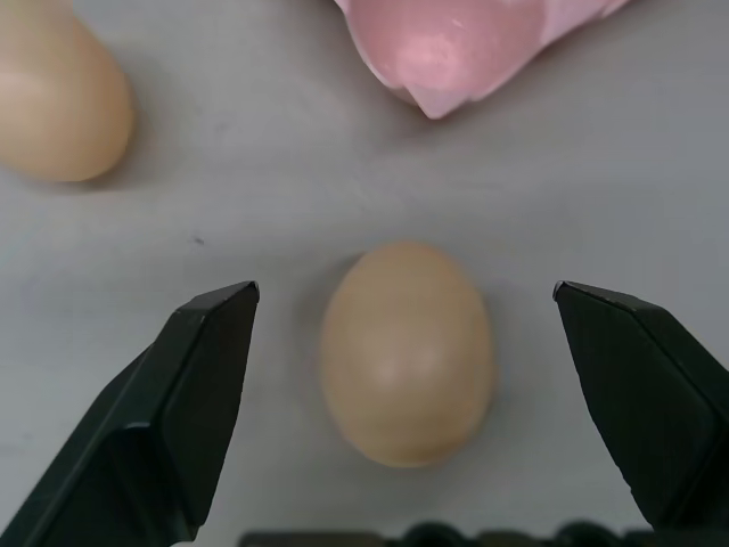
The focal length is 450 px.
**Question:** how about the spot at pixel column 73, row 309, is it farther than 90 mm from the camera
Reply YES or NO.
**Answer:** YES

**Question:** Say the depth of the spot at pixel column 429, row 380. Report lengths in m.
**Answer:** about 0.091 m

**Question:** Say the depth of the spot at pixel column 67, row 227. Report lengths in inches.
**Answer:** about 4.7 in

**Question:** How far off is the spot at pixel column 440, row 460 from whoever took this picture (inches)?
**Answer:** about 4.0 in

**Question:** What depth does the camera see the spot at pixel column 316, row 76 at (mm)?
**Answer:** about 137 mm

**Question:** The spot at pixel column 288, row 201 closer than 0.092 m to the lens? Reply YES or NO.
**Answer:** NO

